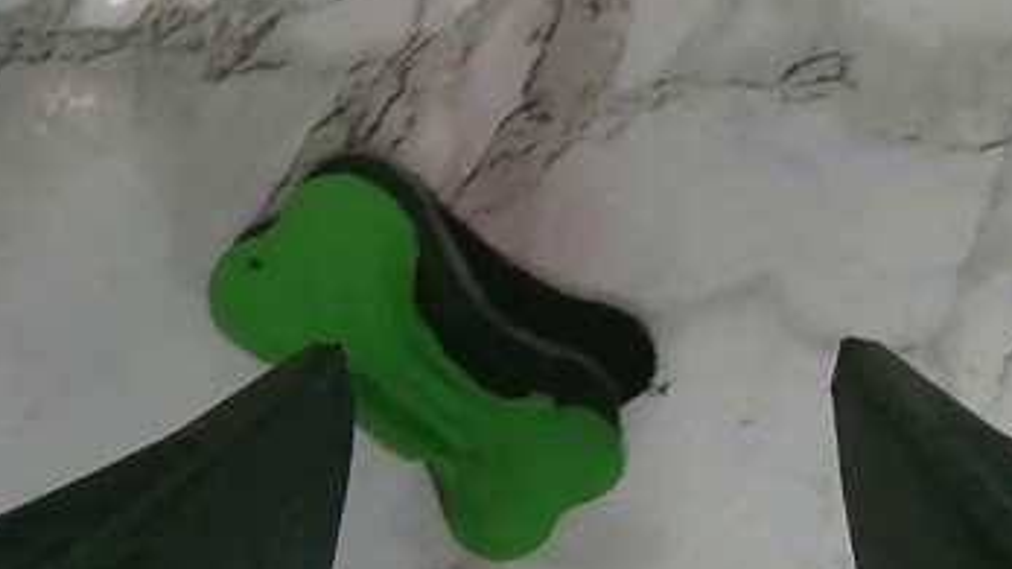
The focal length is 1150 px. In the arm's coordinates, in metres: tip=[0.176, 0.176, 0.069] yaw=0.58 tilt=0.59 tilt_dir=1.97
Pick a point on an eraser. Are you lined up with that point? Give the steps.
Eraser: pixel (398, 342)
Spot straight below the gripper: (565, 234)
Gap right in the image ≈ -0.028 m
Gap up in the image ≈ -0.009 m
Image right, in the arm's axes = (cos(yaw), sin(yaw)) = (cos(0.58), sin(0.58)) = (0.836, 0.548)
Image up, in the arm's axes = (-sin(yaw), cos(yaw)) = (-0.548, 0.836)
Move = gap right * image right + gap up * image up = -0.028 * (0.836, 0.548) + (-0.009) * (-0.548, 0.836) = (-0.018, -0.023) m
Goal = tip + move = (0.176, 0.176) + (-0.018, -0.023) = (0.158, 0.153) m
Distance to move = sqrt((-0.018)^2 + (-0.023)^2) = 0.029 m
Lined up (within 0.02 m)? 0.029 >= 0.02, so no
